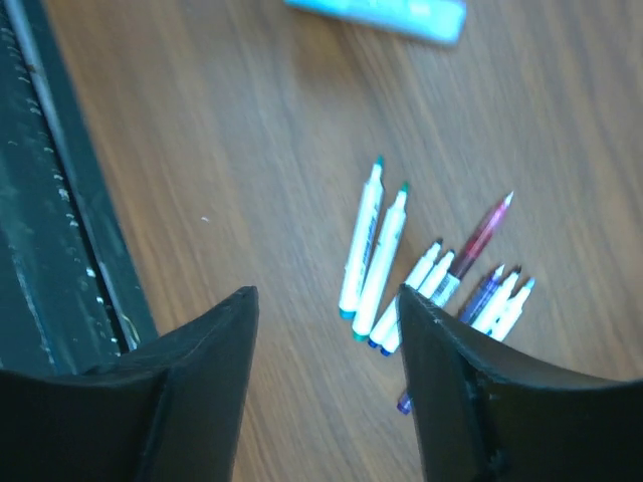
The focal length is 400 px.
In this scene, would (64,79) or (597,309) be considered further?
(64,79)

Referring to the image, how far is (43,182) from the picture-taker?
0.31 meters

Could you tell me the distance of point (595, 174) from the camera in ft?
0.79

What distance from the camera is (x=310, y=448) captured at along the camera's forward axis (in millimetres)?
296

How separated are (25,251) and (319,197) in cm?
24.9

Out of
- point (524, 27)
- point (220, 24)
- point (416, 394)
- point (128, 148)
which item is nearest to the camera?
point (416, 394)

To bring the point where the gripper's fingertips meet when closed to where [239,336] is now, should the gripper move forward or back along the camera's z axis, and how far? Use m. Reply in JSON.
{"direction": "back", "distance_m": 0.030}

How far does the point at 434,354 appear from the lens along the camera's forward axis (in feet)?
0.32

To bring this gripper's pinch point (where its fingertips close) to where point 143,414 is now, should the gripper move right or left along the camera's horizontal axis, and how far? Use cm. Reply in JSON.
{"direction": "left", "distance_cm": 2.7}

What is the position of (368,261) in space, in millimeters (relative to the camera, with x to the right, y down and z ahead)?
(26, 10, 271)

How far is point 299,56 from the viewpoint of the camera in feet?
0.88

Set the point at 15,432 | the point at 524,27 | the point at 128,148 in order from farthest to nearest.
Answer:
the point at 128,148
the point at 524,27
the point at 15,432

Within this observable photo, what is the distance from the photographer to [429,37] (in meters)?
0.25

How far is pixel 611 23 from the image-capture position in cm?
23.2

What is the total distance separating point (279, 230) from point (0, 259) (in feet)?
0.79

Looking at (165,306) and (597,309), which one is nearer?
(597,309)

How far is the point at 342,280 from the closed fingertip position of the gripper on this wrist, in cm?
12.9

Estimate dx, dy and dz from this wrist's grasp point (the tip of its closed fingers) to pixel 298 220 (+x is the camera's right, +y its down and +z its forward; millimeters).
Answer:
(-20, -37, 130)

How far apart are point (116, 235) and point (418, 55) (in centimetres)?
26.2

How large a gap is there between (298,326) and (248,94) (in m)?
0.17

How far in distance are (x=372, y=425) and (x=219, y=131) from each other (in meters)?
0.24

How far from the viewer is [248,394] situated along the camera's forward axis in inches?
11.85

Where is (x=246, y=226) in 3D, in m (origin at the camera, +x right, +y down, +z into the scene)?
(-0.060, -0.015, 0.288)

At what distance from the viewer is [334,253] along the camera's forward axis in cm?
27.8

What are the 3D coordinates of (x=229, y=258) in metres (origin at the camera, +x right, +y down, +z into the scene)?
(-0.074, 0.008, 0.293)

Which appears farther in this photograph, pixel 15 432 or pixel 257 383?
pixel 257 383

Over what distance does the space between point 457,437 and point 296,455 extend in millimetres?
255
